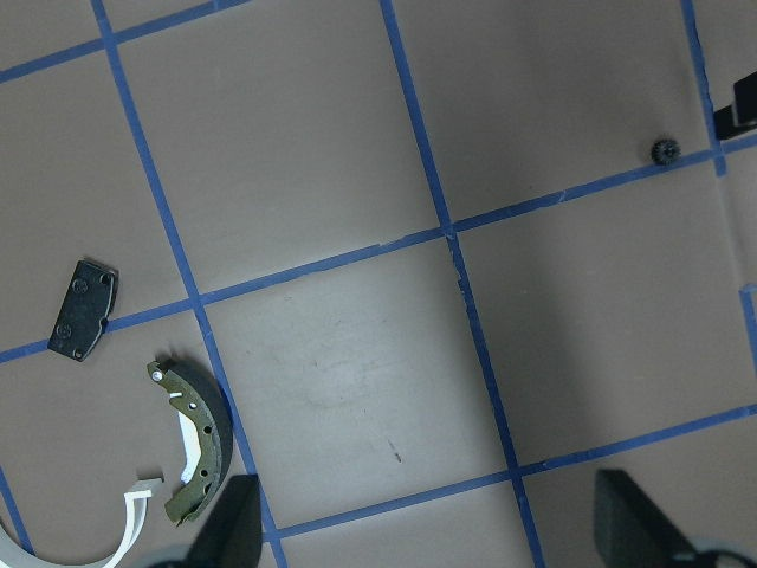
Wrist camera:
> Before approaching the small black bearing gear seen at x=666, y=150, how far must I move horizontally and vertically to be lined up?
A) right by 23 centimeters, then up by 14 centimeters B) left by 23 centimeters, then up by 14 centimeters C) right by 23 centimeters, then down by 14 centimeters D) left by 23 centimeters, then down by 14 centimeters
A) right by 23 centimeters, then up by 14 centimeters
> Measured only along the gripper's pointing direction, how far away from the fingertips is the small black bearing gear seen at x=666, y=150?
A) 20 centimeters B) 12 centimeters C) 33 centimeters
C) 33 centimeters
